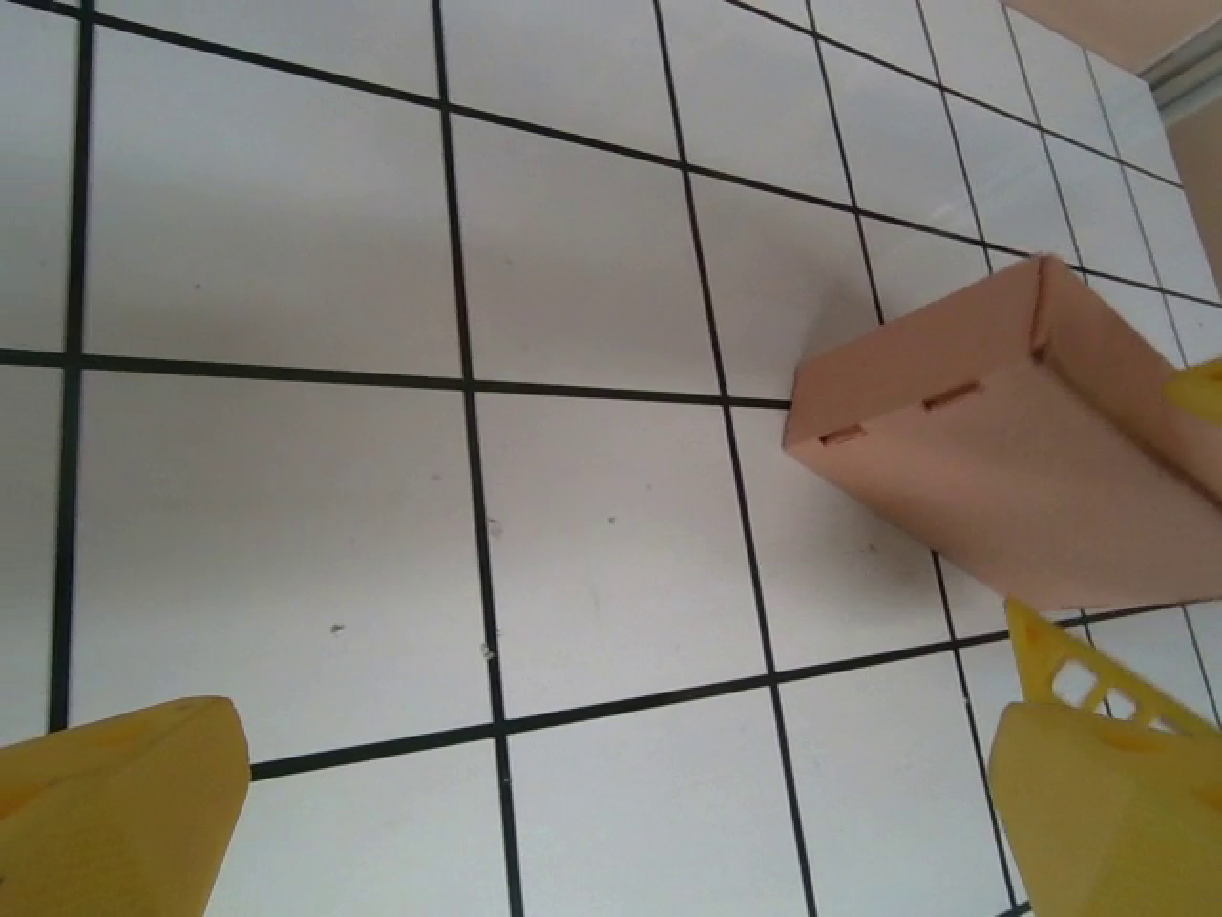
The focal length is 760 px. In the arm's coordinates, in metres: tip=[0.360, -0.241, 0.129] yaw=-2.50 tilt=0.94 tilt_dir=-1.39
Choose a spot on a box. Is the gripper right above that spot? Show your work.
Box: at (999, 421)
Spot straight below the gripper: (370, 735)
Gap right in the picture ~ 0.160 m
Gap up in the picture ~ 0.090 m
Picture right, in the arm's axes = (cos(yaw), sin(yaw)) = (cos(-2.50), sin(-2.50)) = (-0.801, -0.598)
Picture up, in the arm's axes = (-sin(yaw), cos(yaw)) = (0.598, -0.801)
Move = gap right * picture right + gap up * picture up = 0.160 * (-0.801, -0.598) + 0.090 * (0.598, -0.801) = (-0.074, -0.168) m
Target = tip + move = (0.360, -0.241) + (-0.074, -0.168) = (0.286, -0.409) m
Distance to move = sqrt((-0.074)**2 + (-0.168)**2) = 0.184 m
Lined up (within 0.02 m)? 0.184 >= 0.02, so no
